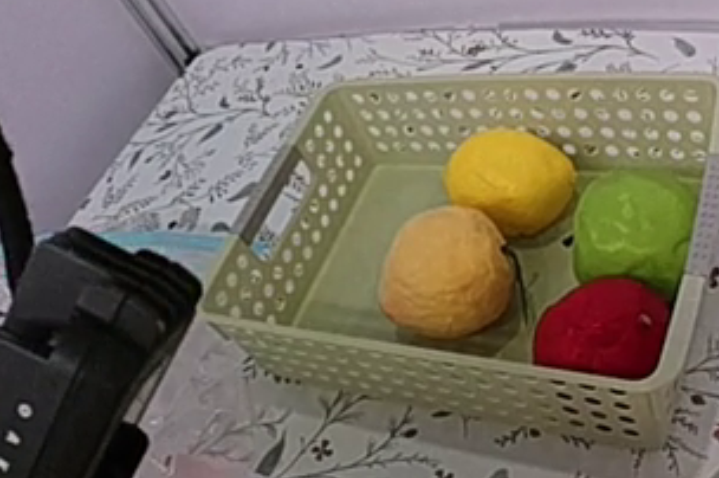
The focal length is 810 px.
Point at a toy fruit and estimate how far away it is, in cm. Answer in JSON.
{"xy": [507, 173], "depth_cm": 47.3}
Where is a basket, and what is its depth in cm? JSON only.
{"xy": [292, 285], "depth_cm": 55.6}
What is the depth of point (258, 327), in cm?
46.3
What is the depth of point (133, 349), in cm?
10.9
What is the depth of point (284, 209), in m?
0.629
